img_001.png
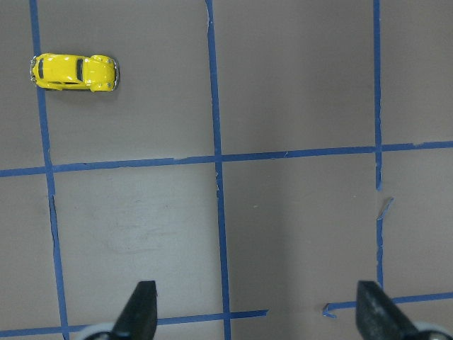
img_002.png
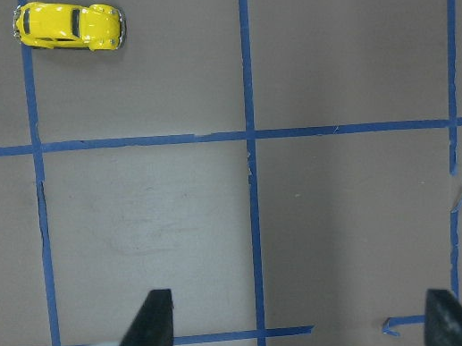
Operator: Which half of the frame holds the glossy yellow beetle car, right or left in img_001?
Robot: left
